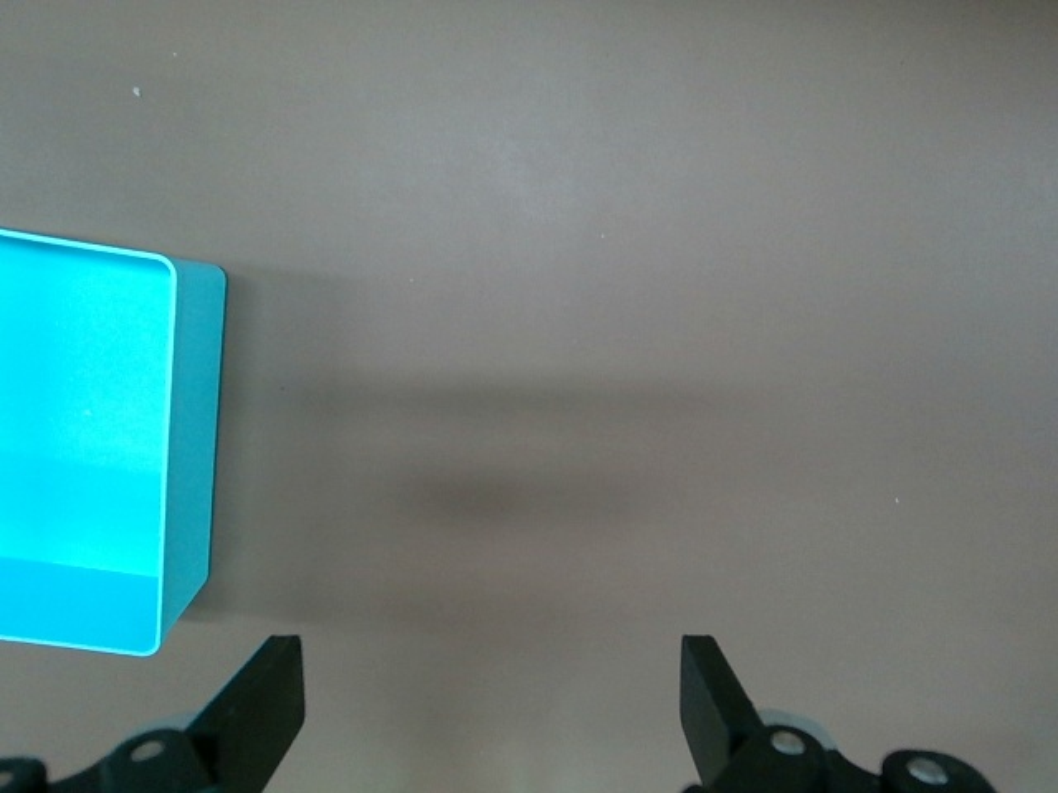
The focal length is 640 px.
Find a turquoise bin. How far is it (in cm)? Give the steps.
Position in the image: (100, 448)
Endpoints: (91, 650), (114, 248)
Span in pixels = √((114 − 91)² + (650 − 248)²) = 403 px
Actual span ≈ 33.4 cm
Distance = focal length × actual span / span in pixels = 640 × 33.4 / 403 = 53.0 cm
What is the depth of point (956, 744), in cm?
66.3
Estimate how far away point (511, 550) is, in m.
0.607
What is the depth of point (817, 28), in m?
0.510
